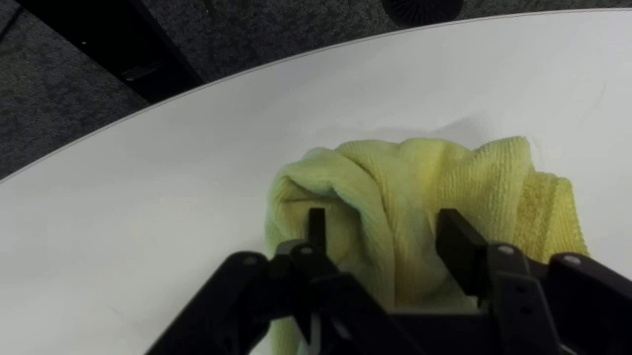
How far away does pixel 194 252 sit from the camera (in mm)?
194

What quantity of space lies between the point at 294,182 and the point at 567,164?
5.90 inches

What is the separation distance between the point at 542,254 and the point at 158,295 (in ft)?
0.613

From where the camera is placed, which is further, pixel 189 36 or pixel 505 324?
pixel 189 36

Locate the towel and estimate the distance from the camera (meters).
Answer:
(405, 192), 0.164 meters

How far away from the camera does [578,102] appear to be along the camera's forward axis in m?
0.202

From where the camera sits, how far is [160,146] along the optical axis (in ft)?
0.659

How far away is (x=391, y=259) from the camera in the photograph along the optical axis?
15.8 cm

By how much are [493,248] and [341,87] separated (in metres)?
0.119

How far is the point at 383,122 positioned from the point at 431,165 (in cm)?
4.2

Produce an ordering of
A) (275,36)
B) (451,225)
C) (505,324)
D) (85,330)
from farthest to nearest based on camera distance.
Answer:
(275,36) > (85,330) > (451,225) > (505,324)

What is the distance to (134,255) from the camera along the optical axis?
0.194 metres

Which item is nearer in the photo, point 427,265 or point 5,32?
point 427,265

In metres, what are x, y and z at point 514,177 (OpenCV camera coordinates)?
(0.087, -0.001, 0.161)

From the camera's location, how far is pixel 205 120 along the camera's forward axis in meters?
0.202

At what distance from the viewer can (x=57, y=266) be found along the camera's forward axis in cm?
19.4

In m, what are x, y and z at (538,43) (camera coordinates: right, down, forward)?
(0.126, -0.078, 0.206)

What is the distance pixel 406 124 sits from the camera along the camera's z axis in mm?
201
